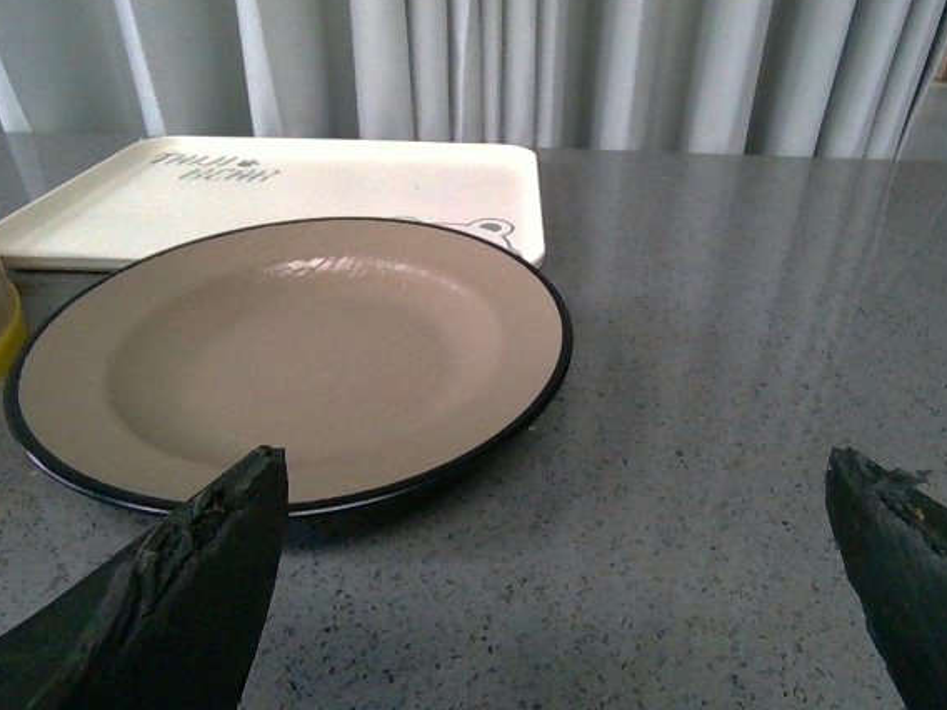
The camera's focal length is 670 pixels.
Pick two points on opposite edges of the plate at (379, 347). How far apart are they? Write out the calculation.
True size ≈ 21.0 cm
Edges: (15, 366), (566, 366)
Size in pixels = 566 - 15 = 551 px
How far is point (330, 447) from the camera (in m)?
0.277
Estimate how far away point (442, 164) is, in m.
0.629
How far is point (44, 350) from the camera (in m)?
0.262
